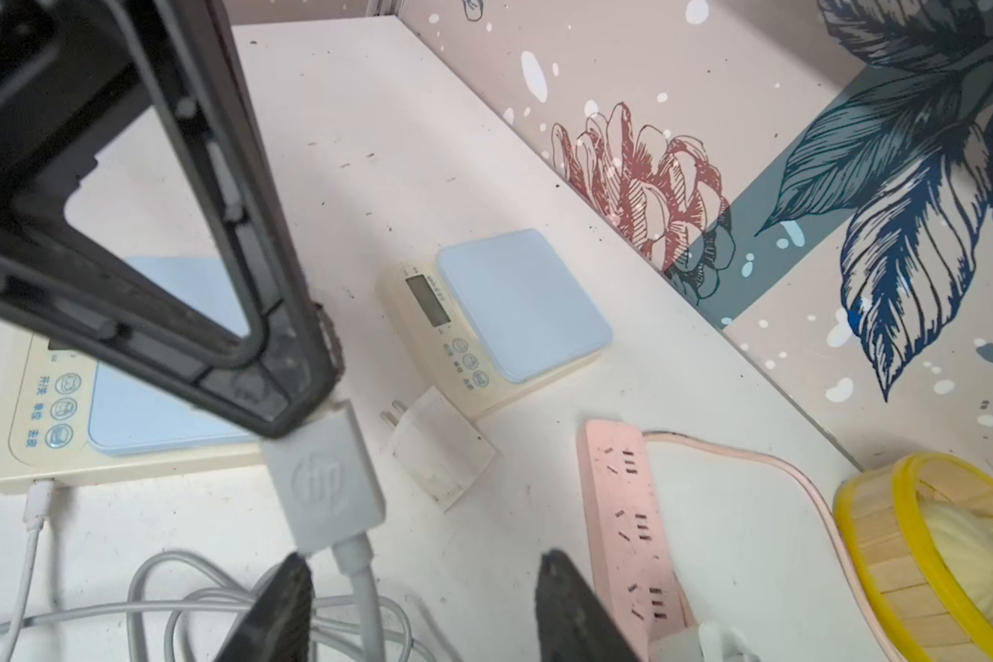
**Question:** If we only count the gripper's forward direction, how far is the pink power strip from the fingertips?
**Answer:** Approx. 17.2 cm.

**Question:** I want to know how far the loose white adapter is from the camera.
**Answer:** The loose white adapter sits about 30.2 cm away.

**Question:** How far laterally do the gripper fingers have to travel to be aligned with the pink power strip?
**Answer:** Approximately 13.5 cm to the right.

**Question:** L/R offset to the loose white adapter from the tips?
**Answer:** It's 0.9 cm to the right.

